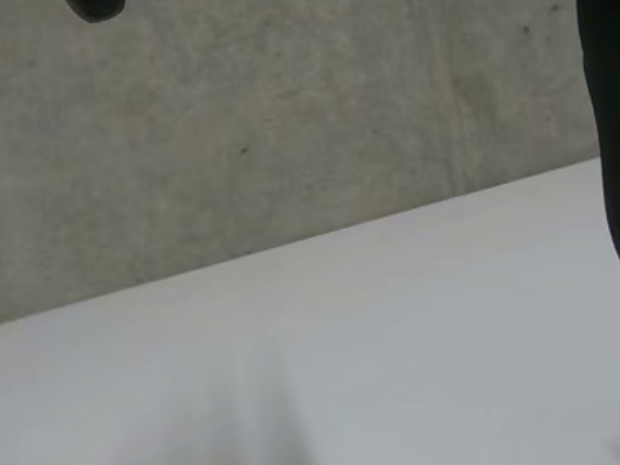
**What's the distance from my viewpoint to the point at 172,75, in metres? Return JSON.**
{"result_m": 0.59}

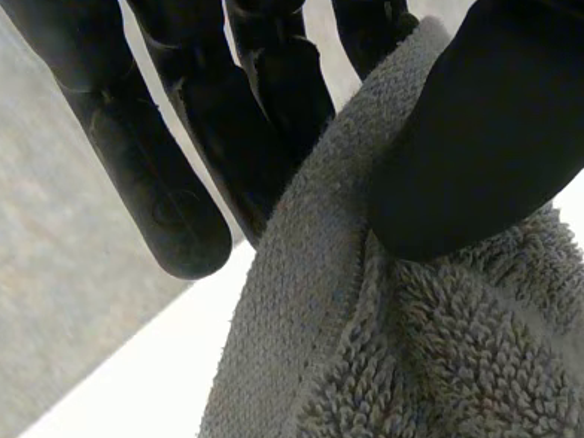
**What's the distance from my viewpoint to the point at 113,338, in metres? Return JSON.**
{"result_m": 0.64}

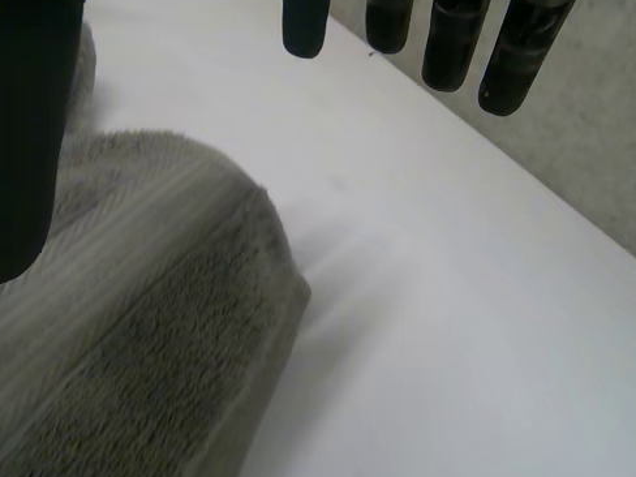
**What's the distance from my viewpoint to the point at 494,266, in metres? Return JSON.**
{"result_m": 0.41}

